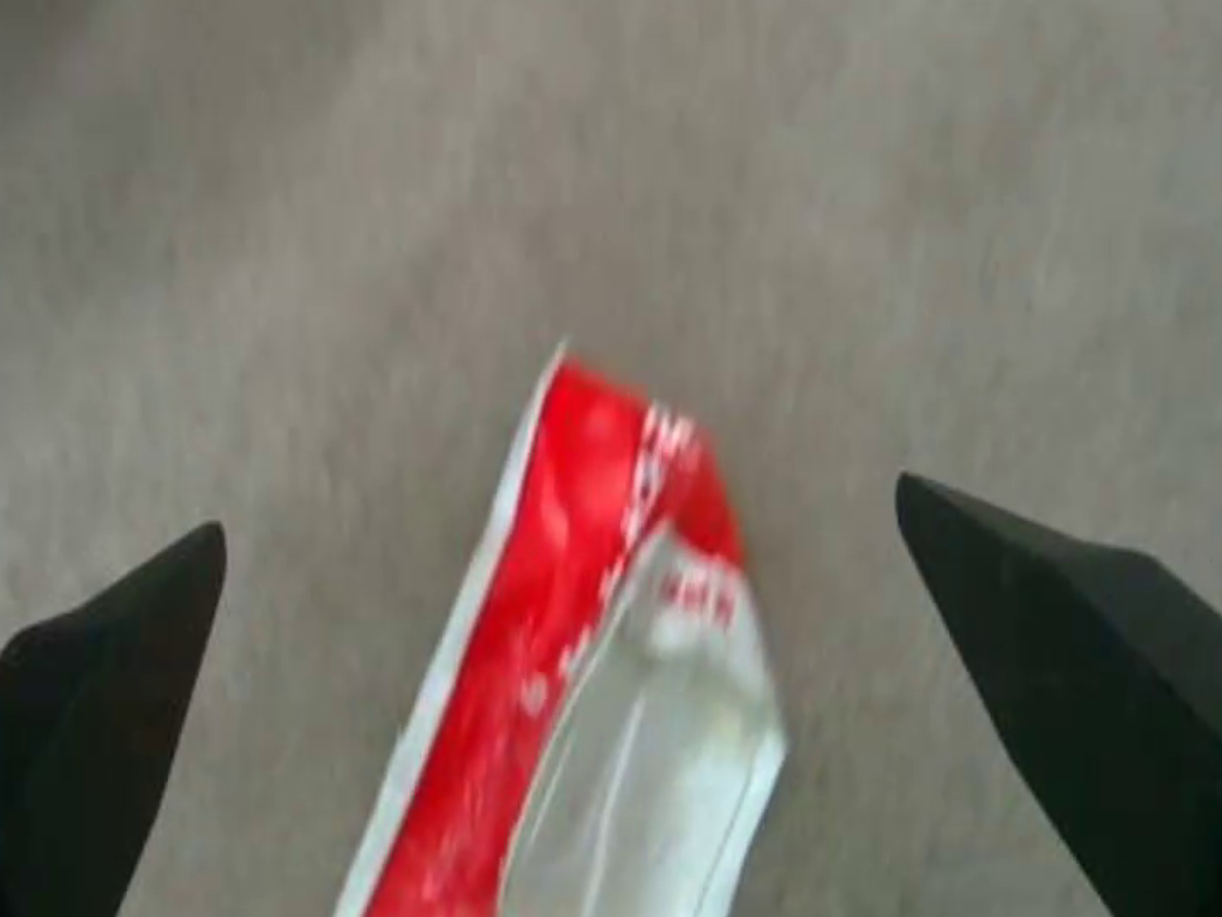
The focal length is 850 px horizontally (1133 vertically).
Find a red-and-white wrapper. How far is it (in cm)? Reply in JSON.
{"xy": [580, 779], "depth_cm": 21.6}
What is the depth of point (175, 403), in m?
0.296
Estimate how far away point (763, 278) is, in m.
0.271
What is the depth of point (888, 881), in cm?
21.3
